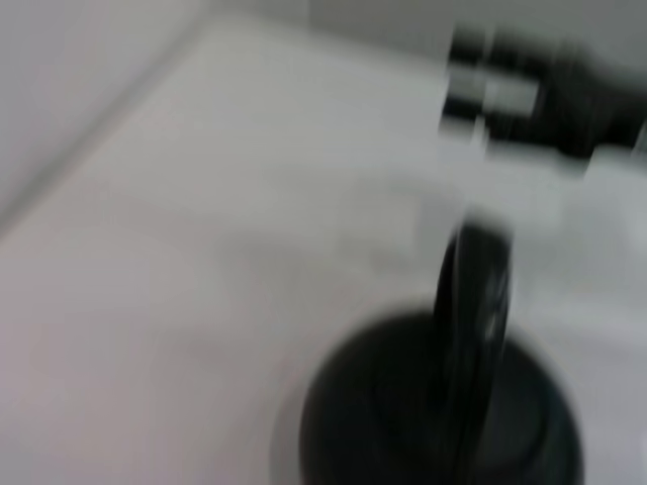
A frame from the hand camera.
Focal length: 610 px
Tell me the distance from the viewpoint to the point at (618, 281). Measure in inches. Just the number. 21.8
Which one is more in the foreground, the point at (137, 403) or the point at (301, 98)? point at (137, 403)
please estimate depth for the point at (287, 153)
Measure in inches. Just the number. 25.1
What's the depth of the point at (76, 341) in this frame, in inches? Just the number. 17.8
